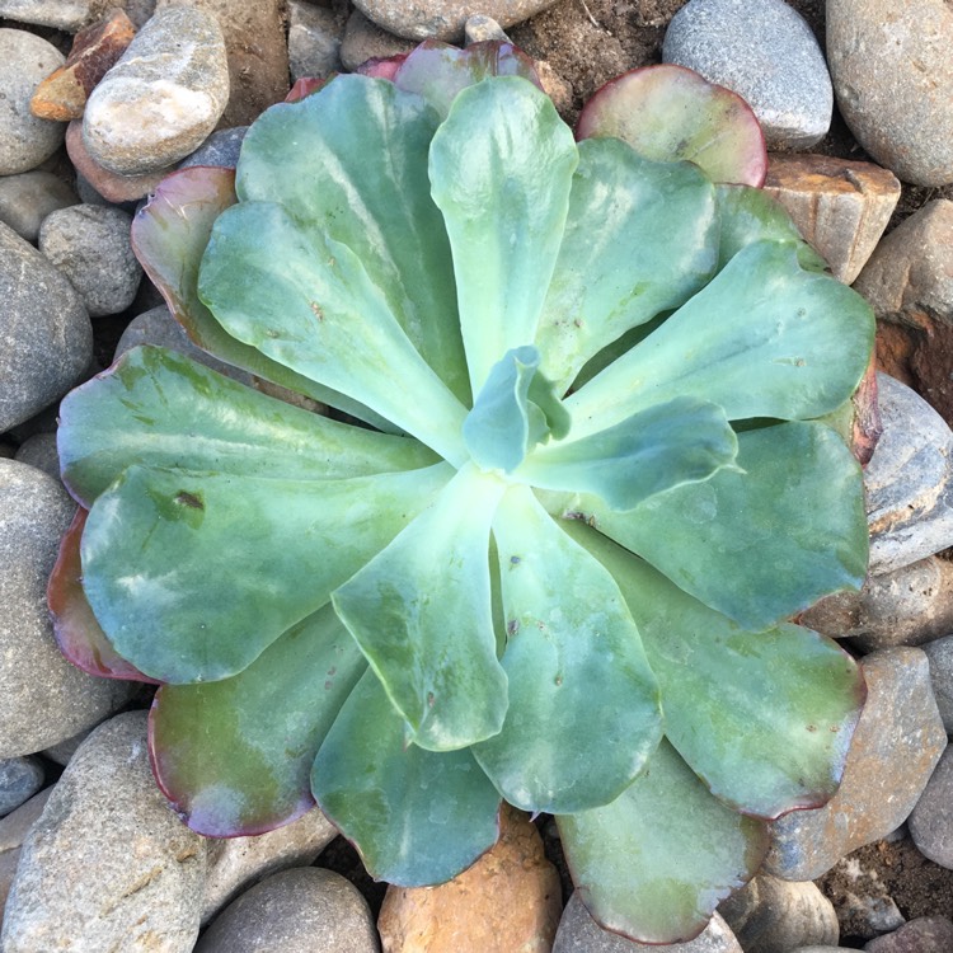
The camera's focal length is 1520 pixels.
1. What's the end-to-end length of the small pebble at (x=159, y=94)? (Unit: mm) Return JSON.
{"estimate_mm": 63}
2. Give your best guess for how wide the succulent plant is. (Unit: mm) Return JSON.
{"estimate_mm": 271}
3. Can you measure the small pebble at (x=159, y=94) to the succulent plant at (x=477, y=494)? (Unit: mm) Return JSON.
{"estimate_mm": 176}
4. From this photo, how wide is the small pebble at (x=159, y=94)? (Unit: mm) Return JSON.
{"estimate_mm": 39}
